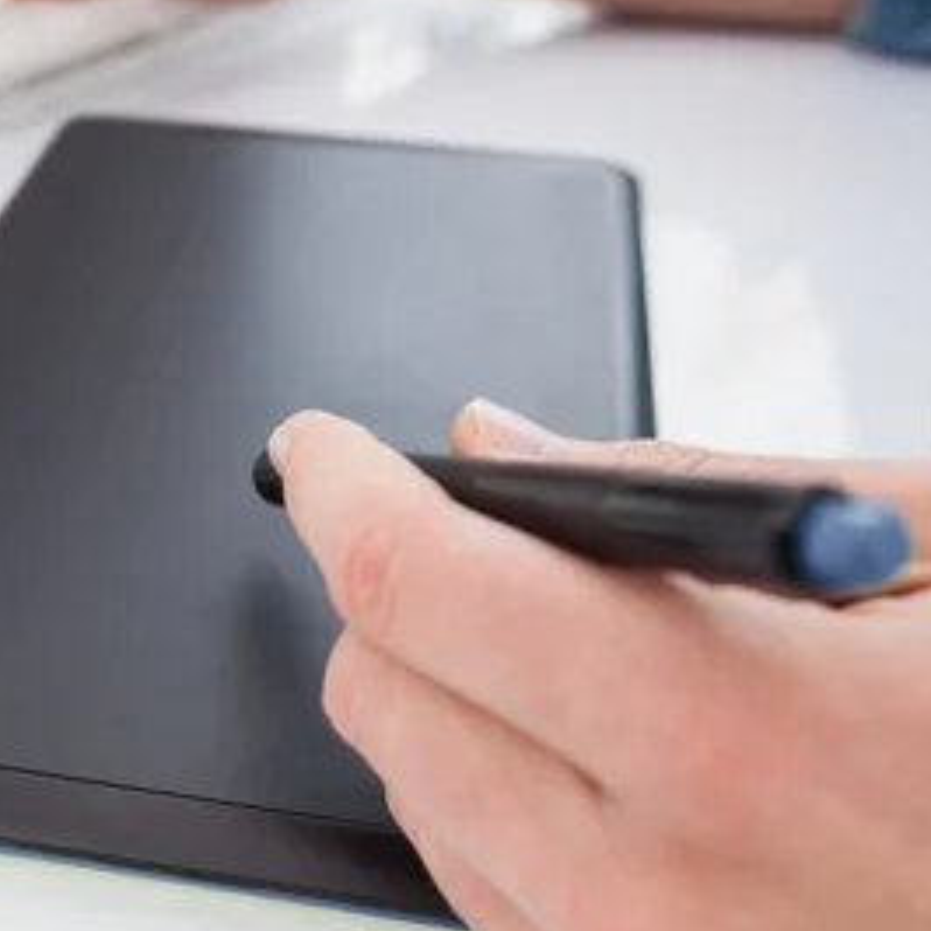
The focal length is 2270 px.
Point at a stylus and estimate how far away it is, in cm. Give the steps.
Location: (680, 523)
Opposite edges: (260, 460), (911, 551)
Apparent size = √((911 − 260)² + (551 − 460)²) = 657 px
Real size ≈ 11.2 cm
Distance = focal length × real size ÷ apparent size = 2270 × 11.2 ÷ 657 = 38.7 cm
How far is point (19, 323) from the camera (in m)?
0.575
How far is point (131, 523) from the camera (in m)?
0.514
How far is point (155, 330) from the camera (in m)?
0.570
